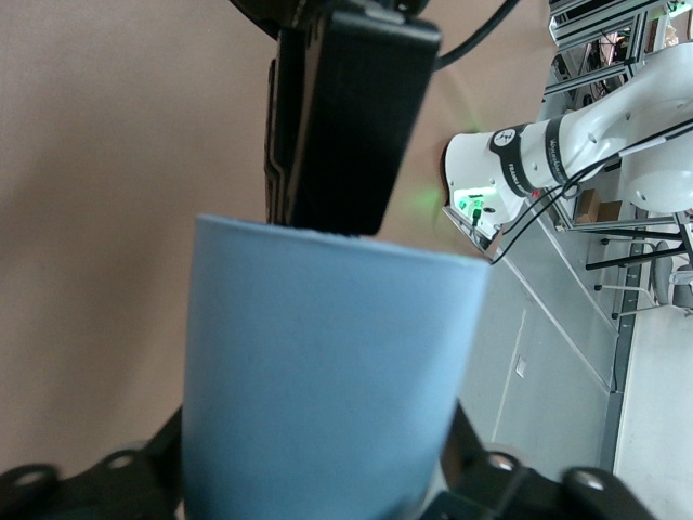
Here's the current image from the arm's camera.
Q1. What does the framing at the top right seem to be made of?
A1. It seems to be made of metal.

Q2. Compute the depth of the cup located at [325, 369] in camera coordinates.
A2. 90mm.

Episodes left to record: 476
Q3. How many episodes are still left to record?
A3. 476 episodes

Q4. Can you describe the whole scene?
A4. A light blue cup-like object fills the lower middle of the view, with black gripper parts around it and a plain brownish surface to the left. On the right, a white robot arm with black cables and green lights appears sideways. Behind it are metal framing, some small brown boxes and a grey floor.

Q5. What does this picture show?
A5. It shows a close-up of a light blue cup-like object near black gripper parts, with a white robot arm in the background.

